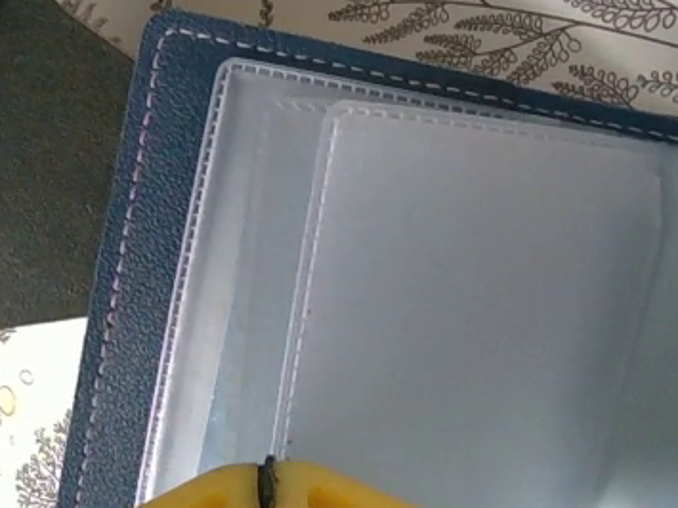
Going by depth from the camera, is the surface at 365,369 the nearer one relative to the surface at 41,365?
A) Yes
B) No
A)

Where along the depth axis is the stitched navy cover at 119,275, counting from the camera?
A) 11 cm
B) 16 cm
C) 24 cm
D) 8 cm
A)

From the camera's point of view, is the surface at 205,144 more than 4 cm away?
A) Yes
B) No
A)

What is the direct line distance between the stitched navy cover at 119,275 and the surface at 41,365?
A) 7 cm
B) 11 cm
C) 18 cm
B)

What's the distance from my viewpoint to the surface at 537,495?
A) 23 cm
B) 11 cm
B)

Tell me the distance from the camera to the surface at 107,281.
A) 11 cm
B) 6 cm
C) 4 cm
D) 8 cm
A)

